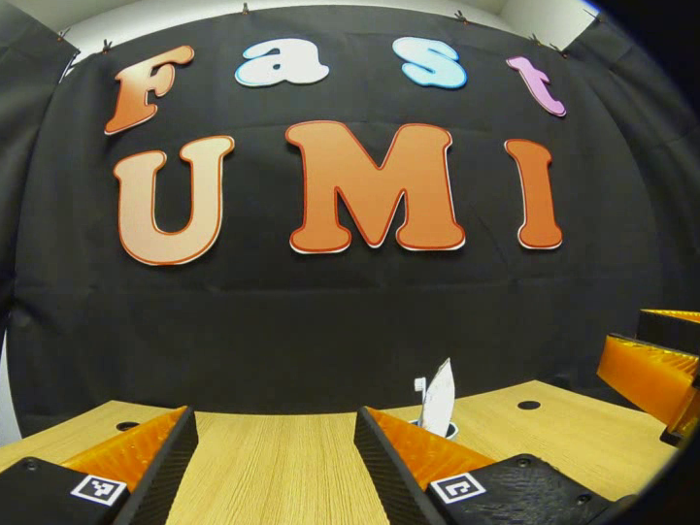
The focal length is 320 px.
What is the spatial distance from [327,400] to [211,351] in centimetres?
28.5

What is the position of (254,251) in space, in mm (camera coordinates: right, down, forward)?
(-191, -26, 605)

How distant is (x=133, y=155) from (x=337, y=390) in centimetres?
79.8

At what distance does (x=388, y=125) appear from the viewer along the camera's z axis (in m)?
0.664

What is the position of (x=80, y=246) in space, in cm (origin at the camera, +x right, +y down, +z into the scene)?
(-66.3, -5.6, 55.9)

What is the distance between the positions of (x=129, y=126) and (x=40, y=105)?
1.679ft

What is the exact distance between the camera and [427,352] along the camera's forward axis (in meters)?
0.645

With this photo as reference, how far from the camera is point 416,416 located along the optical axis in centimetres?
61.2

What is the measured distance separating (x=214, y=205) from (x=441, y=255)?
0.503 metres

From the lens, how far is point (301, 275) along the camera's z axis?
61.1 cm

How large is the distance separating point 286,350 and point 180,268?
1.005 feet

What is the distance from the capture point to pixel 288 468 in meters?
0.418

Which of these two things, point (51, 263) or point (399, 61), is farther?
point (399, 61)

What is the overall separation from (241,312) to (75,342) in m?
0.485

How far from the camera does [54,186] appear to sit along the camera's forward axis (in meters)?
0.548

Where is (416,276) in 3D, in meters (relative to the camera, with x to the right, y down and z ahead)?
(0.142, 0.031, 0.642)

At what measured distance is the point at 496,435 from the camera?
0.484 meters

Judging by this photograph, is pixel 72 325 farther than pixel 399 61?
No

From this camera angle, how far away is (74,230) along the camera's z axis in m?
0.558

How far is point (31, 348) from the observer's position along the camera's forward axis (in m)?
0.495
